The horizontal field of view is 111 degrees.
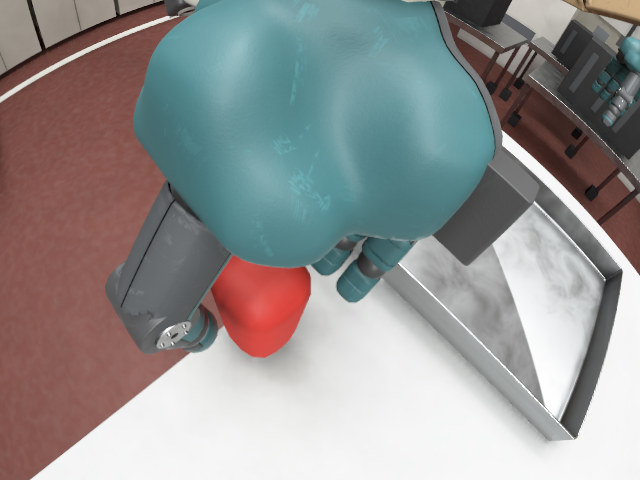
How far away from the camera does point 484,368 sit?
1.008 ft

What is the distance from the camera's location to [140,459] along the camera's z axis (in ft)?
0.73

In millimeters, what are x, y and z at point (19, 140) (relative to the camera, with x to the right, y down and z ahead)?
(-1810, -599, 1349)

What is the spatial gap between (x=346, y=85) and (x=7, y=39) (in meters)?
3.21

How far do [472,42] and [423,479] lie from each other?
3.84 m

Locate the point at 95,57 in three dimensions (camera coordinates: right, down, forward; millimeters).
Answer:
(-1680, -1366, 1815)

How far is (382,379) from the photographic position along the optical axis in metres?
0.30

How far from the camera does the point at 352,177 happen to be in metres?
0.08

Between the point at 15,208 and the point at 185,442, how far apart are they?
1.70 metres

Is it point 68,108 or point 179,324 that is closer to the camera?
point 179,324

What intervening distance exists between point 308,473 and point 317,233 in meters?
0.27

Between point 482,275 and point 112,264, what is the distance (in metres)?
1.28

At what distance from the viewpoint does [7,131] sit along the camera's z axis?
136.5cm

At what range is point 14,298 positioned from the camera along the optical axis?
3.166 ft

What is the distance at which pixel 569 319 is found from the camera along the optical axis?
1.225ft

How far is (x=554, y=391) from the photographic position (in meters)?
0.32

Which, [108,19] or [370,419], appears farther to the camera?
[108,19]

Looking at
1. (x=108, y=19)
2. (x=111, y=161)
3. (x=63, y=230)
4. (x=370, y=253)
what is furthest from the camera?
(x=108, y=19)

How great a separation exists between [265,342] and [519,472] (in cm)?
33.2

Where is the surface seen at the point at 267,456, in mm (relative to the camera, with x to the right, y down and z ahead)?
(-47, 194, 250)

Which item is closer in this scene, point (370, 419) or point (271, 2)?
point (271, 2)

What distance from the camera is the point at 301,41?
0.06 m

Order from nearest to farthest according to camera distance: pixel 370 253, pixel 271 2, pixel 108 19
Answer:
pixel 271 2
pixel 370 253
pixel 108 19
